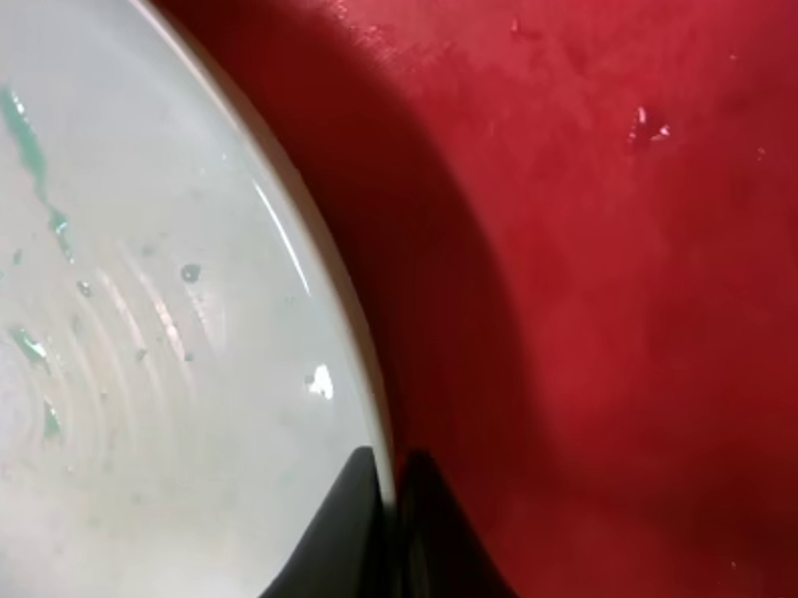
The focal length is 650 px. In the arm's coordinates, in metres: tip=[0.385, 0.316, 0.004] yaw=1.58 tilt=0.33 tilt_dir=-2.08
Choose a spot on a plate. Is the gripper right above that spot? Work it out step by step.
Plate: at (69, 392)
Spot straight below the gripper: (409, 438)
Error right in the picture ≈ -0.059 m
Error up in the picture ≈ 0.002 m
Picture right, in the arm's axes = (cos(yaw), sin(yaw)) = (cos(1.58), sin(1.58)) = (-0.009, 1.000)
Picture up, in the arm's axes = (-sin(yaw), cos(yaw)) = (-1.000, -0.009)
Move = error right × picture right + error up × picture up = -0.059 × (-0.009, 1.000) + 0.002 × (-1.000, -0.009) = (-0.001, -0.059) m
Target = tip + move = (0.385, 0.316) + (-0.001, -0.059) = (0.384, 0.257) m
Distance to move = √((-0.001)² + (-0.059)²) = 0.059 m
Lined up (within 0.02 m)? 0.059 ≥ 0.02, so no
